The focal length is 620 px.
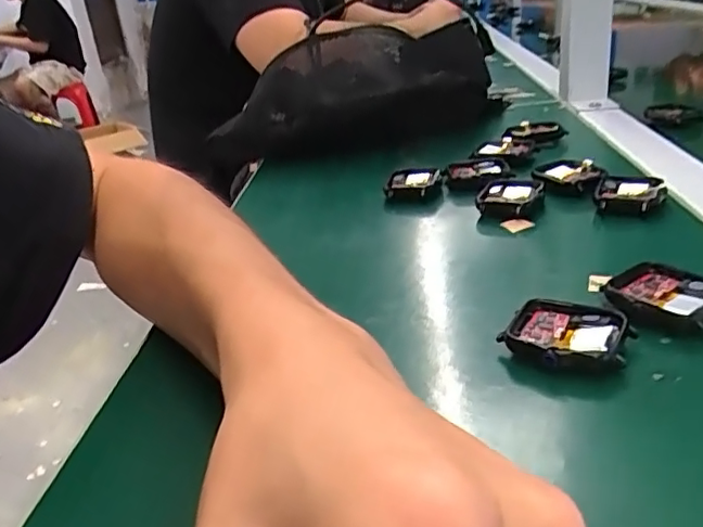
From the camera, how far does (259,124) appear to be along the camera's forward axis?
547 mm

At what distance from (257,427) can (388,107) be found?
429mm

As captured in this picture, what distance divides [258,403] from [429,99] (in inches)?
16.20

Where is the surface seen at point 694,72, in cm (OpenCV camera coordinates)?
(88.0, -49.1, 159.3)

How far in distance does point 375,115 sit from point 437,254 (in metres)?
0.21

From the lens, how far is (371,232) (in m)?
0.40

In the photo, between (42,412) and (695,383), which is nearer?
(695,383)

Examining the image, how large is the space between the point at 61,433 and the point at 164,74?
0.92m

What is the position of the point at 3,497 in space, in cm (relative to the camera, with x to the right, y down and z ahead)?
(-73.4, 49.4, 131.2)

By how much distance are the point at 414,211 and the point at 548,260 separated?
91mm

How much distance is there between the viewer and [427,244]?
38.0 cm

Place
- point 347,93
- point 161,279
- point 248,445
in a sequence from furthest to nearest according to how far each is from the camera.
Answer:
point 347,93, point 161,279, point 248,445

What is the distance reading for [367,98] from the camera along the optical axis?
54.0 centimetres

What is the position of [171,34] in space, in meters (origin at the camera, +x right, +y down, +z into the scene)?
(-0.303, -0.387, 1.047)

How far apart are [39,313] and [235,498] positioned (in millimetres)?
231

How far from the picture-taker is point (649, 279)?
277 mm

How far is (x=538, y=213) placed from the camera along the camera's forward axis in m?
0.38

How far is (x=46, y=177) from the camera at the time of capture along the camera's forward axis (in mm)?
312

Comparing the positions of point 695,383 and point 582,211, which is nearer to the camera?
point 695,383

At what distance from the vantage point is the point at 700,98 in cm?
172.5

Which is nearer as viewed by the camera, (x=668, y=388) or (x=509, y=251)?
(x=668, y=388)

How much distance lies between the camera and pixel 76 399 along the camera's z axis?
5.032ft

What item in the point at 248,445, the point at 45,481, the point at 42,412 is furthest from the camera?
the point at 42,412
